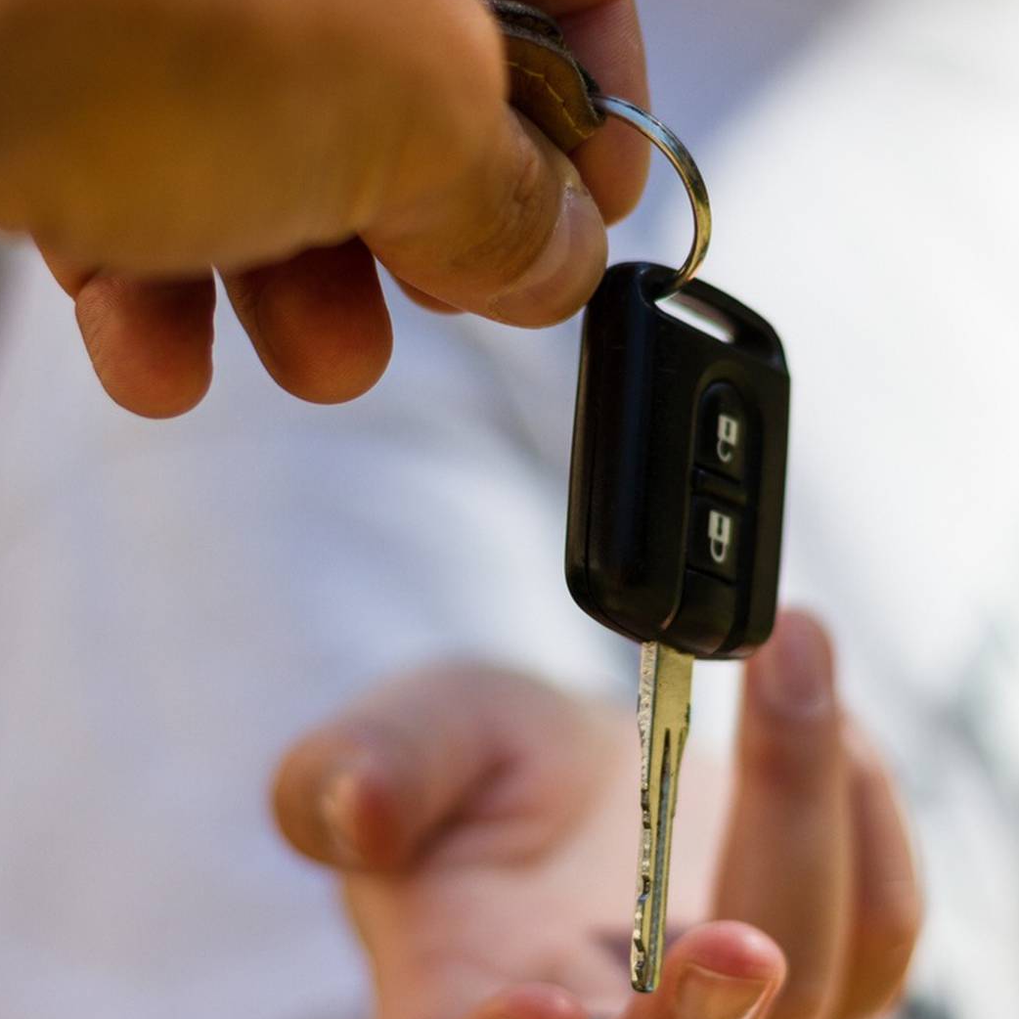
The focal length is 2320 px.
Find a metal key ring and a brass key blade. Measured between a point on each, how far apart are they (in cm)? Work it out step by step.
Metal key ring: at (684, 172), depth: about 27.2 cm
Brass key blade: at (658, 800), depth: about 27.8 cm
Offset in the image plane: about 7.4 cm
Depth offset = 27.8 - 27.2 = 0.6 cm
Straight-line distance = sqrt(offset in the image plane^2 + depth offset^2) = sqrt(7.4^2 + 0.6^2) = 7.4 cm
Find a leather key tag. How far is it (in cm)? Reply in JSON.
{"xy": [548, 75], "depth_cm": 25.6}
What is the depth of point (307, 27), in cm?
21.5
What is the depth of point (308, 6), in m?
0.214
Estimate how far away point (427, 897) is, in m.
0.341
